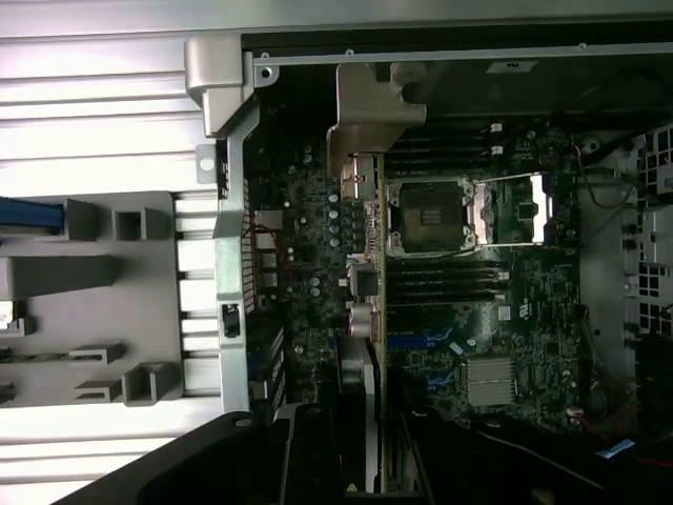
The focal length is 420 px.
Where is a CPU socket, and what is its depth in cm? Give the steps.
Pixel: (431, 220)
Edge pixels: (430, 178), (431, 255)
Apparent size = sqrt((431 - 430)**2 + (255 - 178)**2) = 77 px
Real size ~ 7.3 cm
Distance = focal length * real size / apparent size = 420 * 7.3 / 77 = 39.8 cm
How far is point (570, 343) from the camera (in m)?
0.401
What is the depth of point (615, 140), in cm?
40.9
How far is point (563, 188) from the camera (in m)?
0.396
